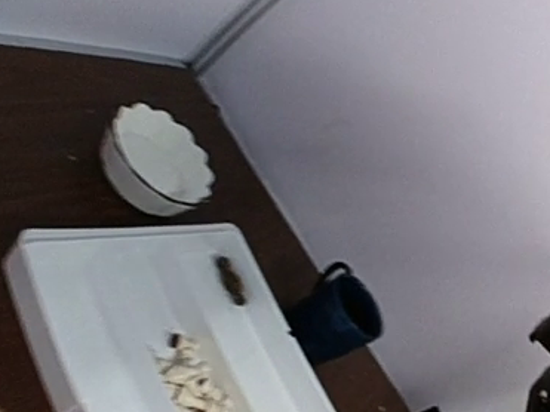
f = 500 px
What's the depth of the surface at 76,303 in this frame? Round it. 15 in
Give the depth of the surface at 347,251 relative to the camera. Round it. 30 in
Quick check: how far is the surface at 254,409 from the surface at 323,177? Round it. 16 in
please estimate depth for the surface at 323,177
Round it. 31 in
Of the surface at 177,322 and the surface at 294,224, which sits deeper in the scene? the surface at 294,224
